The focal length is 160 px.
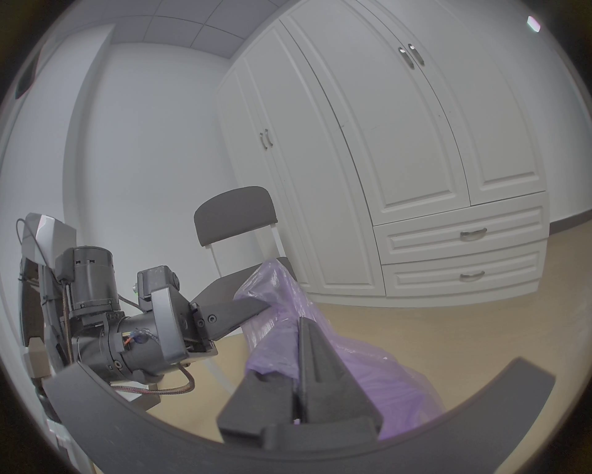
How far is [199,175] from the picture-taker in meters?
0.96

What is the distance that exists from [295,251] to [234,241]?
0.47 m

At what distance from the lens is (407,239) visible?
0.57 meters

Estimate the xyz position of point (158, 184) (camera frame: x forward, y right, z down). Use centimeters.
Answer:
(81.2, -90.7, -34.8)

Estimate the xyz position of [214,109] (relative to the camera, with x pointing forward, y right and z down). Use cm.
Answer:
(97.5, -65.6, -102.0)

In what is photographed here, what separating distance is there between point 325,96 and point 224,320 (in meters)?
0.83

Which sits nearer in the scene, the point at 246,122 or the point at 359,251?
the point at 359,251

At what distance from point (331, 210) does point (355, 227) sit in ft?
0.44

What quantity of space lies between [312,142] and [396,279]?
742 millimetres

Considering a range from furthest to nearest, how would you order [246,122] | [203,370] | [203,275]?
[203,275] > [246,122] > [203,370]

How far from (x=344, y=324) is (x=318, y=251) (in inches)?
16.21

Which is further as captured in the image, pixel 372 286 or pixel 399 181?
pixel 372 286

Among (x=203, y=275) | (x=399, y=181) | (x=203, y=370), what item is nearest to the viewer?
(x=399, y=181)

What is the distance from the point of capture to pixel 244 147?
3.053ft

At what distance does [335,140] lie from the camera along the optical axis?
609 mm

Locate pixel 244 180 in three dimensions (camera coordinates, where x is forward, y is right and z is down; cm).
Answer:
(103.3, -35.8, -39.5)

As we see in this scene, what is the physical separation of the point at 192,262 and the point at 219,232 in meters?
0.47

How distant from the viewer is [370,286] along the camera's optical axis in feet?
2.43

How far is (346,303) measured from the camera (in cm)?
88.0

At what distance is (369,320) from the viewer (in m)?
0.69

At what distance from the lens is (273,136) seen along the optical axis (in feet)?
2.56

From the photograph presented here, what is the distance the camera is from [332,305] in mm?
935

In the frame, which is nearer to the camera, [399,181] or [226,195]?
[399,181]
